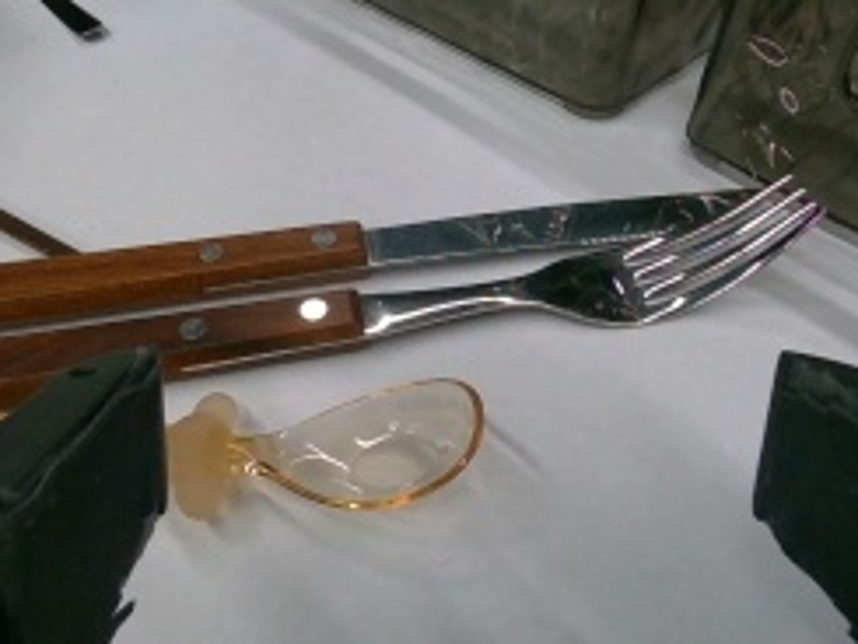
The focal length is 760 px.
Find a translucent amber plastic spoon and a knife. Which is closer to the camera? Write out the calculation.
Translucent amber plastic spoon: pixel (365, 456), depth ~ 15.2 cm
Knife: pixel (229, 267), depth ~ 17.7 cm
Depths: 15.2 < 17.7
Closer: translucent amber plastic spoon
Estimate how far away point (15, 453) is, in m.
0.07
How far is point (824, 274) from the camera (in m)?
0.18
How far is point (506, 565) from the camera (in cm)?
13.7
